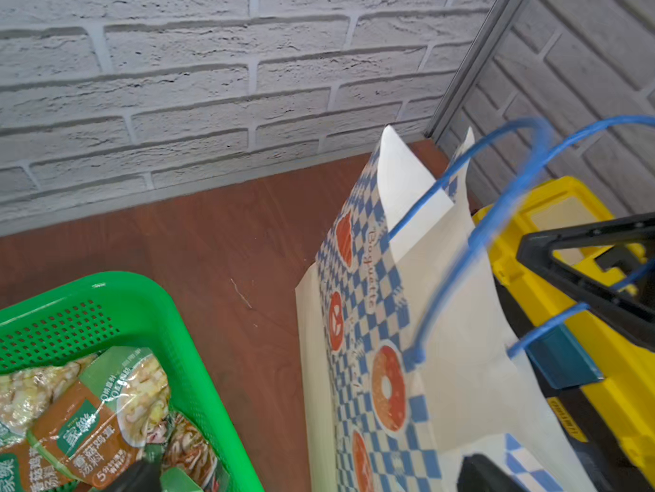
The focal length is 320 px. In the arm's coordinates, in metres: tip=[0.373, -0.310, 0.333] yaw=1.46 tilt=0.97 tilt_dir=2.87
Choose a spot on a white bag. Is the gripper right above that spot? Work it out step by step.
White bag: at (396, 430)
Going straight down, the gripper lands at: (251, 462)
Offset right in the image ≈ 0.072 m
Offset up in the image ≈ 0.015 m
Image right, in the arm's axes = (cos(yaw), sin(yaw)) = (cos(1.46), sin(1.46)) = (0.111, 0.994)
Image up, in the arm's axes = (-sin(yaw), cos(yaw)) = (-0.994, 0.111)
Move = offset right × image right + offset up × image up = 0.072 × (0.111, 0.994) + 0.015 × (-0.994, 0.111) = (-0.007, 0.073) m
Goal = tip + move = (0.373, -0.310) + (-0.007, 0.073) = (0.366, -0.237) m
Distance to move = √((-0.007)² + 0.073²) = 0.073 m
Lined up (within 0.02 m)? 0.073 ≥ 0.02, so no
